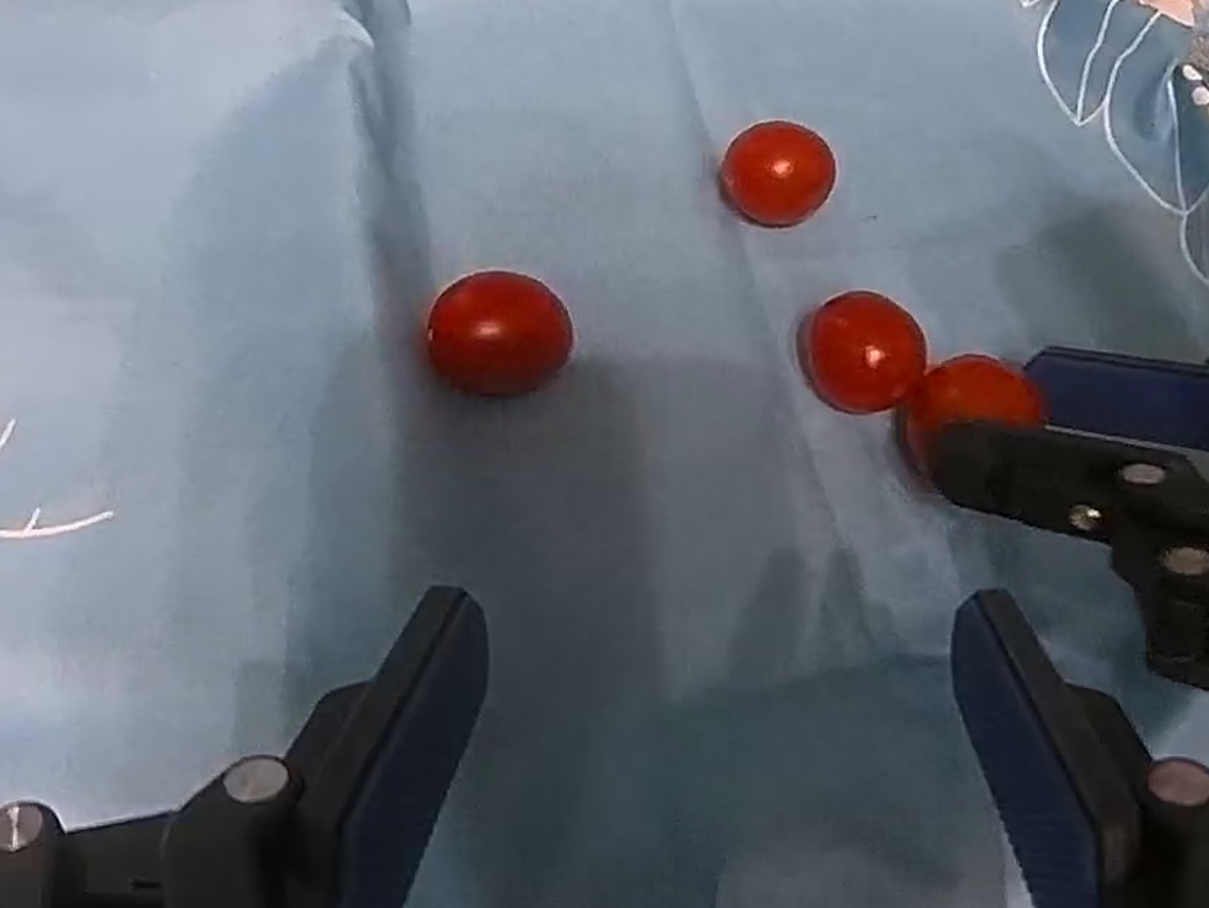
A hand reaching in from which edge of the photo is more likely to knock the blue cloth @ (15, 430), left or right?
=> Left.
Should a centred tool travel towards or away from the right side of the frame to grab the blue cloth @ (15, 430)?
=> Away from.
